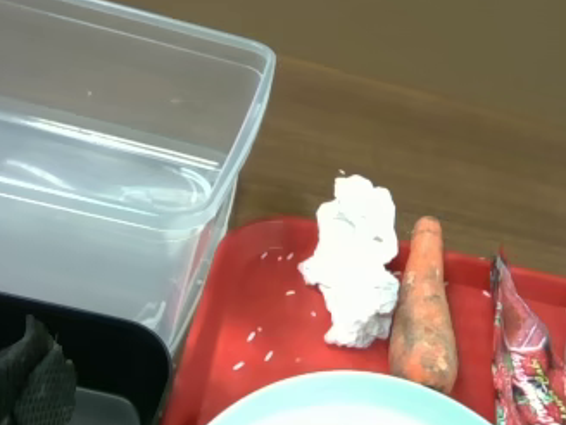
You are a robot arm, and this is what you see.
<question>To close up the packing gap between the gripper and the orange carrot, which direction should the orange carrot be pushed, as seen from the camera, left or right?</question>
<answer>left</answer>
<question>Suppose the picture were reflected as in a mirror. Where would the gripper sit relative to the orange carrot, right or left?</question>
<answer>right</answer>
